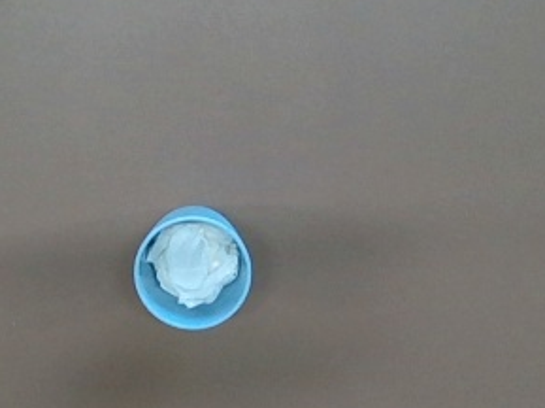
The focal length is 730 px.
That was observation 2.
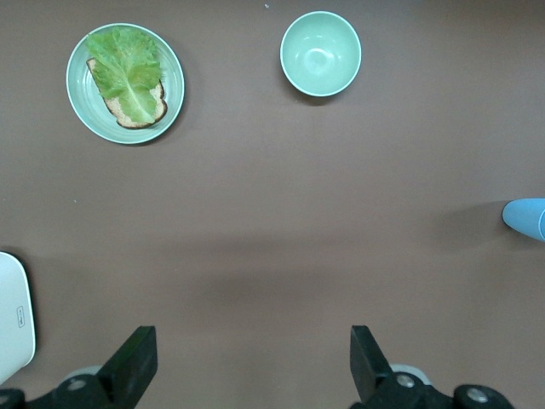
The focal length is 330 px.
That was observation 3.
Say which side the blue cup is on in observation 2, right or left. left
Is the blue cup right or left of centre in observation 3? right
